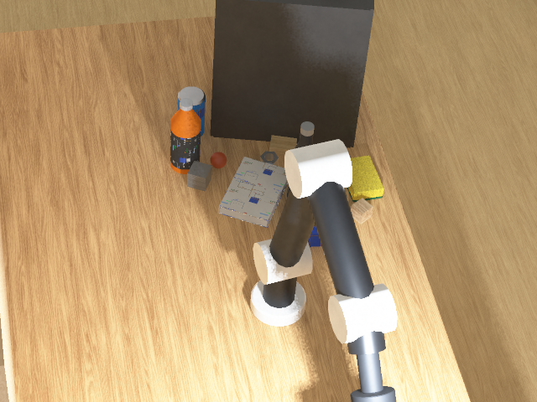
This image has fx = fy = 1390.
The camera is separated from the bottle at (x=185, y=137) by three hundred twenty centimetres.
The distance from the camera to the ball at (x=218, y=160) is three hundred twenty-eight centimetres.
From the lens, the book at (x=254, y=192) is about three hundred twenty-three centimetres away.
The distance between the lens and the nut at (x=270, y=157) is three hundred thirty-three centimetres.
Measured from the camera, point (x=56, y=276) sits behind point (x=354, y=342) by fifty-one centimetres.
The photo places point (x=455, y=323) at a depth of three hundred ninety-three centimetres.
